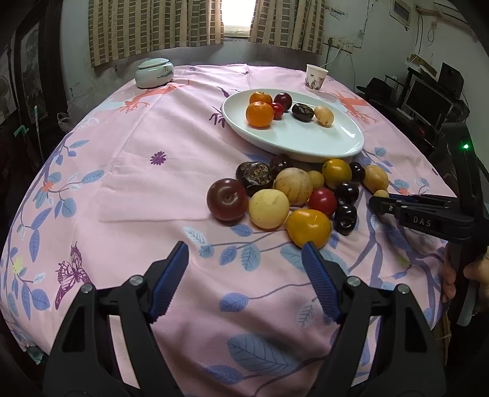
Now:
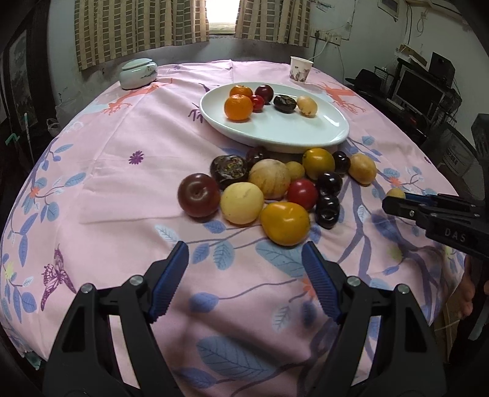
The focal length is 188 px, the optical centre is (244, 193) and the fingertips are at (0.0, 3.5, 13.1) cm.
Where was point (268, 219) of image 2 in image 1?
[294, 225]
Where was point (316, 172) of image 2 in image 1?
[335, 182]
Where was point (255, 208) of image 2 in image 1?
[282, 214]
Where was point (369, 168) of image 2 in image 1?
[382, 179]
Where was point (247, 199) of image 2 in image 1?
[275, 205]
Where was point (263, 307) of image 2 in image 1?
[288, 306]
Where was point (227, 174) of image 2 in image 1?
[254, 180]
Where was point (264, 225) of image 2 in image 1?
[289, 230]
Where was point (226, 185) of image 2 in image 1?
[253, 191]
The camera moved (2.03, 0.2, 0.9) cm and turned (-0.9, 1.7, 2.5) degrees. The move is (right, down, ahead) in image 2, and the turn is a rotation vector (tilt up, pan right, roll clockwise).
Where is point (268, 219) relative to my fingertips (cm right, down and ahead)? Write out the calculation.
Match in image 1: (294, 225)
Lens distortion: too large to triangulate
Depth ≈ 14.9 cm
Right of the camera = (x − centre x) × depth ÷ focal length = (268 − 244) × 14.9 ÷ 188 = 1.9 cm
Down from the camera = (y − centre y) × depth ÷ focal length = (219 − 193) × 14.9 ÷ 188 = 2.1 cm
From the fingertips = (right, down, depth) − fingertips = (1.9, 2.1, 14.9) − (0.0, 3.5, 13.1) = (1.9, -1.4, 1.8) cm
Is that point where the fingertips would close? no
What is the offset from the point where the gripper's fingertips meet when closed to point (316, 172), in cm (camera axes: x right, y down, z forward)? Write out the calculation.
Match in image 1: (335, 182)
Lens distortion: too large to triangulate
Depth ≈ 19.9 cm
Right of the camera ≈ 8.0 cm
Down from the camera ≈ -2.4 cm
From the fingertips = (right, down, depth) − fingertips = (8.0, -2.4, 19.9) − (0.0, 3.5, 13.1) = (8.0, -5.9, 6.8) cm
Is that point where the fingertips would close? no
